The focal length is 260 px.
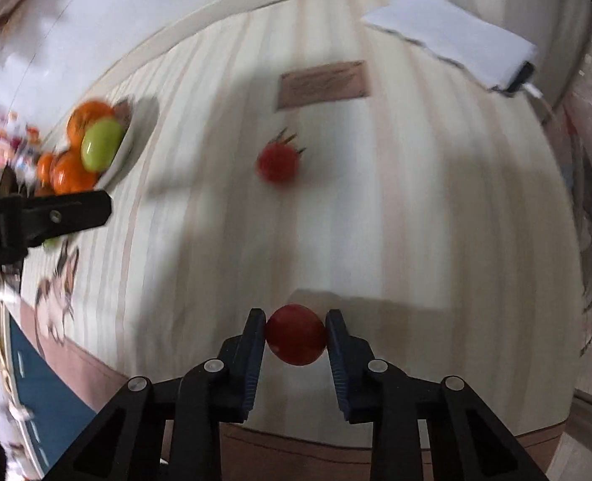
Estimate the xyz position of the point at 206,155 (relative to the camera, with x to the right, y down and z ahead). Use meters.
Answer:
(-0.075, -0.072, 0.200)

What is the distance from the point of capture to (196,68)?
256mm

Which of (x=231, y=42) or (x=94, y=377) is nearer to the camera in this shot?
(x=94, y=377)

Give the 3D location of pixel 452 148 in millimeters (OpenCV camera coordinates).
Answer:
(99, -59, 135)

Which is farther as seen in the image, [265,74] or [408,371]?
[265,74]

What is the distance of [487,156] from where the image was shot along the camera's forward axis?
0.414 ft

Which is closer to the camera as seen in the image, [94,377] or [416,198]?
[416,198]

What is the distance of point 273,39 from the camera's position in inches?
8.67

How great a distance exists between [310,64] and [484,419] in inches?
9.98

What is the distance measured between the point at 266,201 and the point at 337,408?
13.5 cm

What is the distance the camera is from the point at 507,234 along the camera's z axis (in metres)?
0.113

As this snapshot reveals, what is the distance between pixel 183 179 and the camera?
0.203 metres

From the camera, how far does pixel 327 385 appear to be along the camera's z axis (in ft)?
0.419

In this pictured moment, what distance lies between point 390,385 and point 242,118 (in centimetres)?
21.0

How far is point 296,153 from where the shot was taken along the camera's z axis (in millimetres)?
157

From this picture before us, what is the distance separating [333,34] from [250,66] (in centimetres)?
9.0

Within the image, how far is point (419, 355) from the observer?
0.116 m

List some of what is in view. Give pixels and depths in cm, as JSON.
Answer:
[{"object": "striped counter", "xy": [421, 226], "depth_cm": 13.3}, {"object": "red tomato", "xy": [296, 334], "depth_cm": 10.1}, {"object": "brown card", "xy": [323, 84], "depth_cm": 17.9}]
